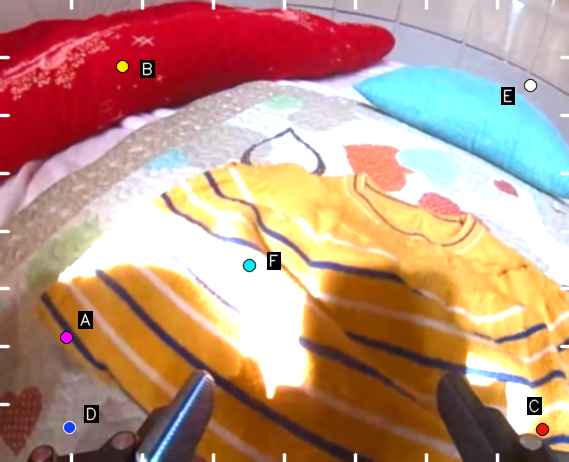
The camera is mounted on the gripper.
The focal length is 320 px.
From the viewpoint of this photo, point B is 40.5 centimetres away.
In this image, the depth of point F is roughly 19.6 centimetres.
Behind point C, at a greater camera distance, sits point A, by 5.2 centimetres.
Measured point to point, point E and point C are 206.5 centimetres apart.
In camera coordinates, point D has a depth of 13.3 centimetres.
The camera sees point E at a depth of 135.9 centimetres.
